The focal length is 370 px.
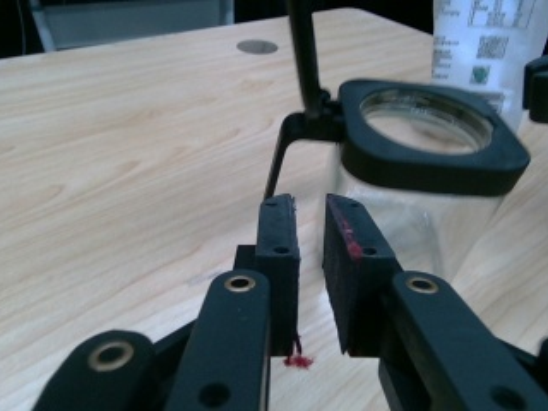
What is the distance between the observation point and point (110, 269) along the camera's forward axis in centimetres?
19.1

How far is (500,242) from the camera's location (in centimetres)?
22.3

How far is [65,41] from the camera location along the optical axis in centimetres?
139.0

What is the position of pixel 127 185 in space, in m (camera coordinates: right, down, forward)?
(-0.095, -0.013, 0.240)

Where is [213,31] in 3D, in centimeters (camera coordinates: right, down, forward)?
(-7.8, -22.2, 47.3)

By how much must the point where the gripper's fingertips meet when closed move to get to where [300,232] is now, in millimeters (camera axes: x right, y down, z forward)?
(6, 8, 106)

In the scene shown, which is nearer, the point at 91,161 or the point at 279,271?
the point at 279,271

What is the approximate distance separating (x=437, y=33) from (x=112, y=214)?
253 millimetres

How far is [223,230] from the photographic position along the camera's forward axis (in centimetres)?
21.7

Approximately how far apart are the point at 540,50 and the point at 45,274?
33.9 centimetres

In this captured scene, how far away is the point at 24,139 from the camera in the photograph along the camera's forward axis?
271mm

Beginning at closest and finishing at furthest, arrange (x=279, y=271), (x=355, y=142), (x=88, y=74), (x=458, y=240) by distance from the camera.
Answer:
(x=279, y=271) → (x=355, y=142) → (x=458, y=240) → (x=88, y=74)

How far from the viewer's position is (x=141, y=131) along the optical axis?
0.29 m

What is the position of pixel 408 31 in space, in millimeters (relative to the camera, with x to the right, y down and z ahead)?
(192, -248, 528)

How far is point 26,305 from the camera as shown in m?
0.17

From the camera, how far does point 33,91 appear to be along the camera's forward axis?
325mm

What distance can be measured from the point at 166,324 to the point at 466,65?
0.26 meters

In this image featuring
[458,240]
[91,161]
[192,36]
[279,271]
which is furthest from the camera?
[192,36]

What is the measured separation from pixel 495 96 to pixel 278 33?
0.30 metres

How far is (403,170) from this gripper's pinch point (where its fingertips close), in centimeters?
5.1

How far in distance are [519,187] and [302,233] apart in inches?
6.70

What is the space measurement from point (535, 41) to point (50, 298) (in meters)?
0.34

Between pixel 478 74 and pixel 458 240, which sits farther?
pixel 478 74

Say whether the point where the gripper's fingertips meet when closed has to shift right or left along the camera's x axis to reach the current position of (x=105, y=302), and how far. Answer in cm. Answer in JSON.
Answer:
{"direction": "left", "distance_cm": 9.0}

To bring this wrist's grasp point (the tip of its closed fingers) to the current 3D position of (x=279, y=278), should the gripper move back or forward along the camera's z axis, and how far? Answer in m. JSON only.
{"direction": "back", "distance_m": 0.042}

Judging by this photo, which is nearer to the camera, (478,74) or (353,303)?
(353,303)

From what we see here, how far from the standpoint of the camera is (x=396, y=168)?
0.14 m
